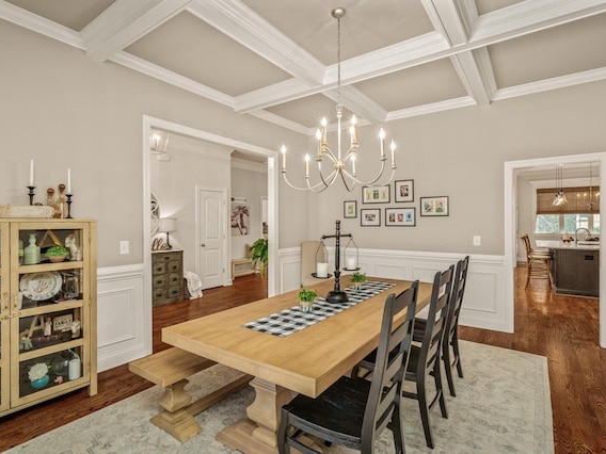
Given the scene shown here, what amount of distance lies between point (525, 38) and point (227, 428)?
3.63m

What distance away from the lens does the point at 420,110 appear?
4.45m

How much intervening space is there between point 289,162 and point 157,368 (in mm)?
3610

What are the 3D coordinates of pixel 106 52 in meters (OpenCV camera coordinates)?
(-1.56, -1.38, 2.73)

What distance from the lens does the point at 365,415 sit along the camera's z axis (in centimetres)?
139

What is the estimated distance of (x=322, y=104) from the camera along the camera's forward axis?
4.30 metres

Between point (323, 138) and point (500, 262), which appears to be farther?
point (500, 262)

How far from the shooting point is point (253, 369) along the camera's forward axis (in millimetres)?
1483

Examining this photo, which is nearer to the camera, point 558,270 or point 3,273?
point 3,273

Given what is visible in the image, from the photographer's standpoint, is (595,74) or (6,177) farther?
(595,74)

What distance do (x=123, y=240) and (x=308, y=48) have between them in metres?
2.35

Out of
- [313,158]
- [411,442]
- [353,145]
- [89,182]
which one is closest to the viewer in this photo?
[411,442]

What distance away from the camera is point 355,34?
277cm

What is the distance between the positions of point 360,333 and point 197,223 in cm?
540

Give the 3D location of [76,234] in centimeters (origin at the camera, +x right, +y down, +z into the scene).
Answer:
(-163, 6, 249)

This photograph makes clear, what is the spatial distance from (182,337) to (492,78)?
3.72m

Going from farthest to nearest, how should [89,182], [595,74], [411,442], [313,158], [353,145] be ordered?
[313,158], [595,74], [89,182], [353,145], [411,442]

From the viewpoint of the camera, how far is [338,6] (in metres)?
2.40

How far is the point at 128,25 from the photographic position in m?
2.38

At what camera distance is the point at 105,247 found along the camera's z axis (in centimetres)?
298

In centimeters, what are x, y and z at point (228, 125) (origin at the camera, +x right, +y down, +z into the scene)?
(-88, -121, 409)

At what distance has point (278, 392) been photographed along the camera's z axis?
1.80 m

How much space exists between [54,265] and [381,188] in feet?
12.6
